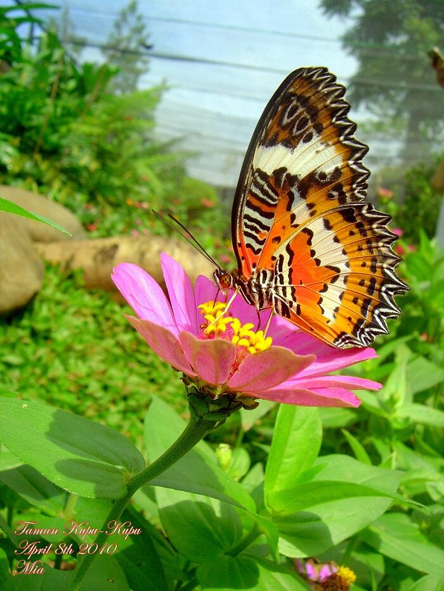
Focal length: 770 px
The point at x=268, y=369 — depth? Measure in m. Looks like 0.137 meters.
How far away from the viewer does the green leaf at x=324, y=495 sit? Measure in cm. Approximately 15.7 centimeters.
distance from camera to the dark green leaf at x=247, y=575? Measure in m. I'd say 0.156 meters.
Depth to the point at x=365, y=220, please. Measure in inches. About 7.6 inches.
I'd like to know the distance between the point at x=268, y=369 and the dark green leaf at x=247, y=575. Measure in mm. 48 millimeters
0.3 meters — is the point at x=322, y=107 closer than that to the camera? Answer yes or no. yes
